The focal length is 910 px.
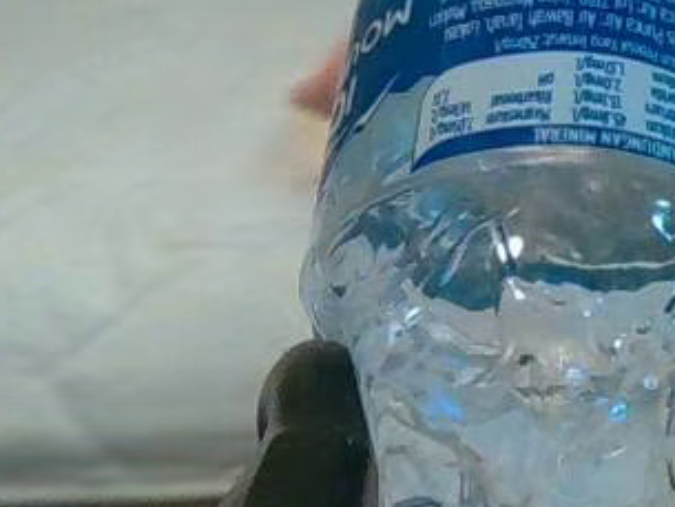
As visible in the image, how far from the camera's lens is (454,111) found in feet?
0.30

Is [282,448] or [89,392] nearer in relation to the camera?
[282,448]

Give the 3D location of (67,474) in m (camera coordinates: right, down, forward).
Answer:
(-0.126, 0.105, 0.439)

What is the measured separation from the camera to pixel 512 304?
0.277ft

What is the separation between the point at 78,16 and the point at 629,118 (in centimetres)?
83.2

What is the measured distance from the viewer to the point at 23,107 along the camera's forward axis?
0.68 metres

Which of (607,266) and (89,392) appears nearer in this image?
(607,266)

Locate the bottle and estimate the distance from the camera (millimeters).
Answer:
[545,231], 84 millimeters

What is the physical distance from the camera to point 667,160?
8.6 centimetres

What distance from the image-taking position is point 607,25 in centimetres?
9.0

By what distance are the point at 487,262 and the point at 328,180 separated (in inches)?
1.06

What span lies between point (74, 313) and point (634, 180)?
1.367 ft

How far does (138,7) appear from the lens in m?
0.85

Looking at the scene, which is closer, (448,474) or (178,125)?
(448,474)

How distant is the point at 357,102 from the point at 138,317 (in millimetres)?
371

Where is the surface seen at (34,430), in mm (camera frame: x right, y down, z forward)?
(-142, 85, 444)

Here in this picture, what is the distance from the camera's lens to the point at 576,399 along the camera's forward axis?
0.270 ft

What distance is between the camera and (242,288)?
1.511 ft
